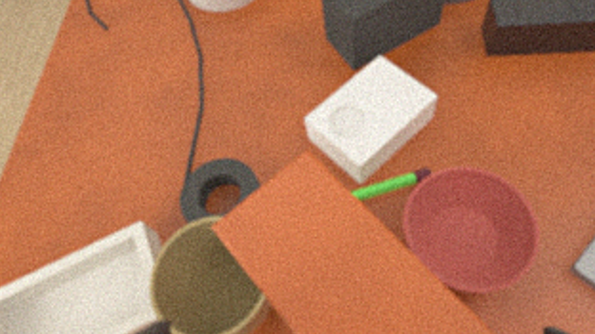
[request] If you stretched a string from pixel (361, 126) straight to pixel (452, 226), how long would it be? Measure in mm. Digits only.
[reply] 97
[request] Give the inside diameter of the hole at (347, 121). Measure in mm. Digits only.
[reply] 29
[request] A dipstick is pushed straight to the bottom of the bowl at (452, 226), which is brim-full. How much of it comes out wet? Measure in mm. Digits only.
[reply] 24
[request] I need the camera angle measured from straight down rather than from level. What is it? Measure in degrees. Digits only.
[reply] 28
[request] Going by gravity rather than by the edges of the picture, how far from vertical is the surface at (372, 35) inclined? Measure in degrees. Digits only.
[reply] 0
